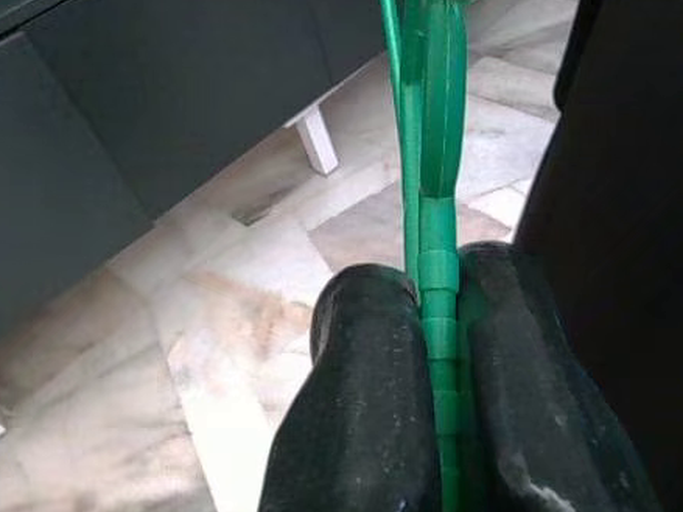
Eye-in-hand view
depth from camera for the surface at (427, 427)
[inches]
~2.5 inches

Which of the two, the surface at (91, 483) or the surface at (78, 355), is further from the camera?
the surface at (78, 355)

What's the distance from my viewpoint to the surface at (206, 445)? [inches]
~36.6 inches

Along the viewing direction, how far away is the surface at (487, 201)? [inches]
~43.0 inches

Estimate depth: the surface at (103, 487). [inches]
~36.6 inches

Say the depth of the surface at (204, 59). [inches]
~34.4 inches

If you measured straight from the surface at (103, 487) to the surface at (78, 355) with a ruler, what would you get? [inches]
~10.3 inches

